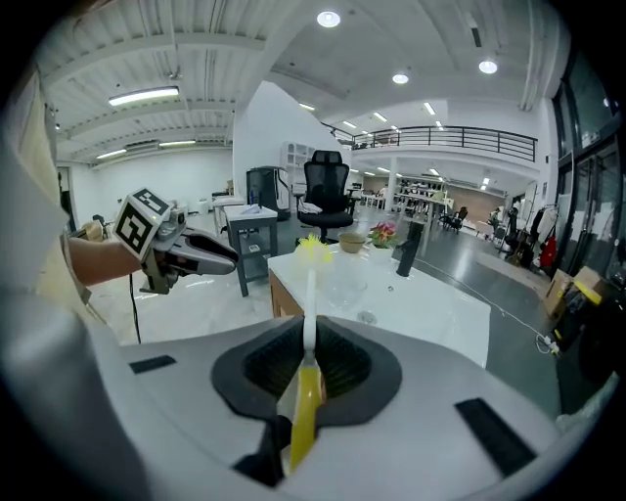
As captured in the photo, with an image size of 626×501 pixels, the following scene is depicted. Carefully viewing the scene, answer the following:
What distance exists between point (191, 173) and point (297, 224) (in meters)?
3.896

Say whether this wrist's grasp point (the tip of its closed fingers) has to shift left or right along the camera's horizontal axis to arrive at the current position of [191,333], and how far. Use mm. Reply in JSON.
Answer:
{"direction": "left", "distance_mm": 945}

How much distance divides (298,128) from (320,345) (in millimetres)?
4502

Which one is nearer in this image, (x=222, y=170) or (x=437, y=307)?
(x=437, y=307)

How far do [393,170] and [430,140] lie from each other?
5.789 ft

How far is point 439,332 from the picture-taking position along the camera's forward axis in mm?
237

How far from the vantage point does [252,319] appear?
3.664 ft

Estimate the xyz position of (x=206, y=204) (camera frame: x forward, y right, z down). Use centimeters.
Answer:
(407.4, -341.5, -132.1)

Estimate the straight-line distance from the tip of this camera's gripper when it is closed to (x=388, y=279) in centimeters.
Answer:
40.8

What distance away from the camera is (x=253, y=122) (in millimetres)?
2513

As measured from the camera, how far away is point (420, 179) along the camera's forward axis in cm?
438.5

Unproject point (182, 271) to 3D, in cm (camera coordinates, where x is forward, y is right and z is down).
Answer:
(18.5, -20.4, 4.2)

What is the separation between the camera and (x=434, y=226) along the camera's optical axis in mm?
2603

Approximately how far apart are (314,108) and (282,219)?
4.037 meters

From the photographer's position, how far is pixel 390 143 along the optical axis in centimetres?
478.7

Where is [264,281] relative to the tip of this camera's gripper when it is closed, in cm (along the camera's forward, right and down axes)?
(148.4, -53.7, 35.6)

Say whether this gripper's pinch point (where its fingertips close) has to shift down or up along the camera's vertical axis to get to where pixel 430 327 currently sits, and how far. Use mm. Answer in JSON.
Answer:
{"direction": "down", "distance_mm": 131}

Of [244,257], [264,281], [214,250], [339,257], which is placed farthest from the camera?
[264,281]

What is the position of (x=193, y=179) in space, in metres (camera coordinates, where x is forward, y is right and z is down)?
(3.568, -3.664, -2.005)

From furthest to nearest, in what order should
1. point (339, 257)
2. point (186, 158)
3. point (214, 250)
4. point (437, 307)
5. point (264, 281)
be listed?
point (186, 158)
point (264, 281)
point (339, 257)
point (437, 307)
point (214, 250)

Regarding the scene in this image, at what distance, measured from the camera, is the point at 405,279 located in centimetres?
42.1

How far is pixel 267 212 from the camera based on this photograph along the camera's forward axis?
125.3 cm

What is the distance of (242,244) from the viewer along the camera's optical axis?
1429 mm

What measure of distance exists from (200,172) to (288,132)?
2.971 metres

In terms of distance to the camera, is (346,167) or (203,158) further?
(203,158)

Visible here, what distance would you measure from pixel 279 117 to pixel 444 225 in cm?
540.6

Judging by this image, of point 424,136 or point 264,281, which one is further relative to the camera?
point 424,136
